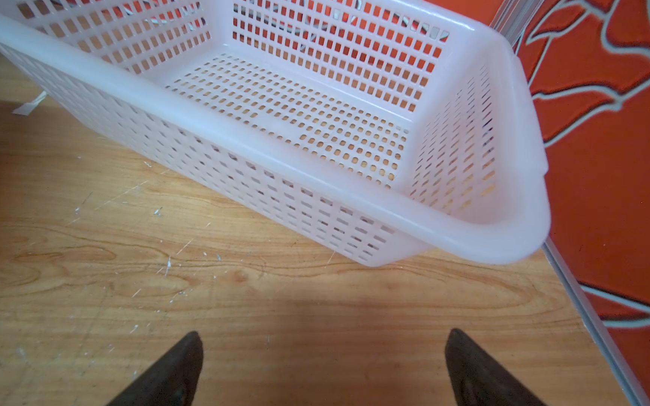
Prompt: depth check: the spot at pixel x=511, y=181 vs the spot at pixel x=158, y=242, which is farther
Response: the spot at pixel x=158, y=242

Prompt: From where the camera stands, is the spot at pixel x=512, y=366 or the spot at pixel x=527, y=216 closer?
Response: the spot at pixel x=527, y=216

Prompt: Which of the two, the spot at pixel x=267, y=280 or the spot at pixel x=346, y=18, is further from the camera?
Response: the spot at pixel x=346, y=18

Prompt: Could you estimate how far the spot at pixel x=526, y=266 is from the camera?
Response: 0.219 m

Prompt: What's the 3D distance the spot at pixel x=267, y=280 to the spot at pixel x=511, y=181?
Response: 0.150 m

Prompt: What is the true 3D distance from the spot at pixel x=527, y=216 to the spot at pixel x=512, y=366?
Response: 0.123 m

